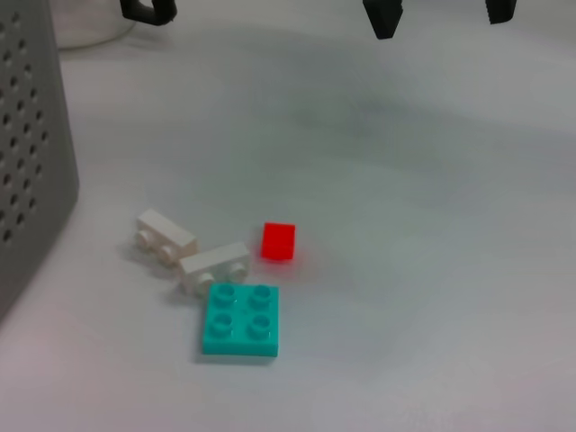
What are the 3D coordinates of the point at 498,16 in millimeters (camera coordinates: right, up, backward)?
(81, 77, -208)

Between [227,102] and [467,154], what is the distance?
0.162 metres

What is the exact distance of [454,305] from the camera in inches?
10.13

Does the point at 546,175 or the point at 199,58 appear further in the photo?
the point at 199,58

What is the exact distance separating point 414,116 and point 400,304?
17.0 centimetres

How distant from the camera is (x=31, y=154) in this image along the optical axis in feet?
0.753

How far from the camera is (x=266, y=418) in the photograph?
209 millimetres

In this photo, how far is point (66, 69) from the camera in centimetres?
39.3

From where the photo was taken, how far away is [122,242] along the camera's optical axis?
0.894 feet

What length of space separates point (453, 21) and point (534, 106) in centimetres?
15.1

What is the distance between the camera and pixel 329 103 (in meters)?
0.386

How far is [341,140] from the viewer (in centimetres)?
35.2

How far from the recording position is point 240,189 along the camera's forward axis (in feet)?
1.013

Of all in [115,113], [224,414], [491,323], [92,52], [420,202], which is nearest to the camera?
[224,414]

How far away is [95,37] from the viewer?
423 mm

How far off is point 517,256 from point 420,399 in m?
0.105

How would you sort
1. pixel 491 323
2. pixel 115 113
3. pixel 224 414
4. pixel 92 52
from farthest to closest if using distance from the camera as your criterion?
pixel 92 52 → pixel 115 113 → pixel 491 323 → pixel 224 414

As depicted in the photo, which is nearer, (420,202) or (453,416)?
(453,416)

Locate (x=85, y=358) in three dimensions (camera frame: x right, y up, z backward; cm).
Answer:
(-7.9, -5.6, -22.3)

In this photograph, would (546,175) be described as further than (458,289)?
Yes

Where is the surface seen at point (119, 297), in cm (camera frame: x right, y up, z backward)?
(-7.3, -3.5, -24.7)

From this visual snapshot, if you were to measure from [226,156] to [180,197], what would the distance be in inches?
1.81

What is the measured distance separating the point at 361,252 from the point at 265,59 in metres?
0.212
